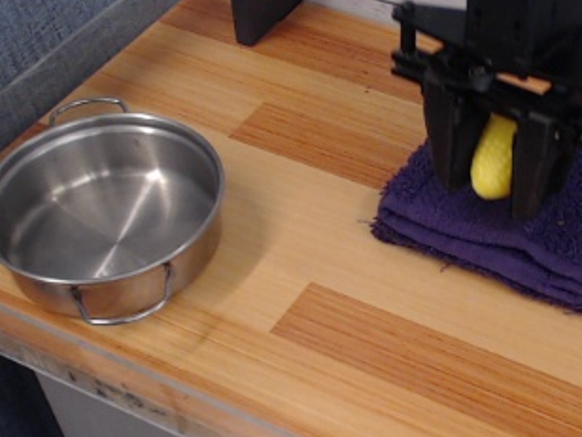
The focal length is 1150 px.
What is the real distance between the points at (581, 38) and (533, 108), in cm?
3.3
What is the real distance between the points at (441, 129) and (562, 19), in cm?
6.4
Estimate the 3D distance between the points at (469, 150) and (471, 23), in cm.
6.5
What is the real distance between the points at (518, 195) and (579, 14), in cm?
7.2
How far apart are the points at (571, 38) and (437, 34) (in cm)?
5.0
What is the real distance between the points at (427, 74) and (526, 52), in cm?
4.6
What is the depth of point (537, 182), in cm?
43.2
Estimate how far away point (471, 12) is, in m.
0.41
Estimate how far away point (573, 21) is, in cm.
42.9
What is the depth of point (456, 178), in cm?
46.6
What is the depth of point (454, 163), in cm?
45.9
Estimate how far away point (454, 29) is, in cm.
43.2
